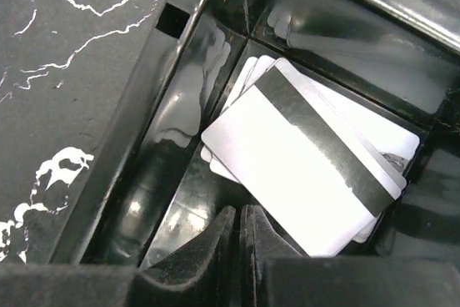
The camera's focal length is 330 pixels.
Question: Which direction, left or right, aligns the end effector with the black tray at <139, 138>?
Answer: left

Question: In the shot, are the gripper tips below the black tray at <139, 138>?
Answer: yes

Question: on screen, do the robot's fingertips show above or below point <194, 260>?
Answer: above

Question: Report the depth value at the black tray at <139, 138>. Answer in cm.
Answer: 8.4

